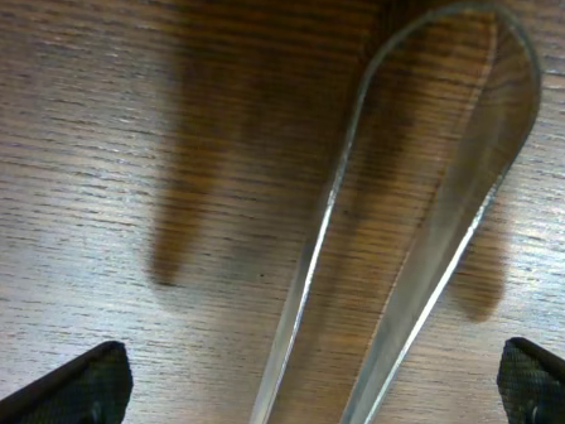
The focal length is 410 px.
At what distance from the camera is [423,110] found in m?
0.066

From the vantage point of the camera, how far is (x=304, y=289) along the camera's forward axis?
0.096 meters

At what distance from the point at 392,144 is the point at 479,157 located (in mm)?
16

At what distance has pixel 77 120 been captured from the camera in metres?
0.076

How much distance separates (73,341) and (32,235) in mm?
40

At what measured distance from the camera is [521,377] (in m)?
0.081

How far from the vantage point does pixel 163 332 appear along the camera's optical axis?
113 mm

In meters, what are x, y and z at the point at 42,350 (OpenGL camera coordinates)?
(-0.070, -0.040, -0.124)

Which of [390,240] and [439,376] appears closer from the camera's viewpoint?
[390,240]

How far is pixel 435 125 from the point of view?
0.221ft

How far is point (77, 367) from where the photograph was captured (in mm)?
81

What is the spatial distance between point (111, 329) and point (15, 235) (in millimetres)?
35

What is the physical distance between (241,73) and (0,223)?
0.066 meters

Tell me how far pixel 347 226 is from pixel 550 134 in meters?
0.040

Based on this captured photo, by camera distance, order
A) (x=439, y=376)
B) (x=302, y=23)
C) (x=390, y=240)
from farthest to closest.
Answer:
(x=439, y=376), (x=390, y=240), (x=302, y=23)

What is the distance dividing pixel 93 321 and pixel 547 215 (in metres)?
0.112

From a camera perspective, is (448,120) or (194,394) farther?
(194,394)

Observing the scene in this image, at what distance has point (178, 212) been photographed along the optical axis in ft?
0.282

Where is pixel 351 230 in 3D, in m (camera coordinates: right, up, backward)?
(0.014, -0.004, -0.083)

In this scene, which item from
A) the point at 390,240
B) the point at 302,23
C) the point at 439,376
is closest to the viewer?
the point at 302,23

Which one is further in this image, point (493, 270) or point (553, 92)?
point (493, 270)

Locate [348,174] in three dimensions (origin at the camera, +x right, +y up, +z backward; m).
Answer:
(0.012, 0.007, -0.075)

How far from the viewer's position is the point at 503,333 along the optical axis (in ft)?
0.322
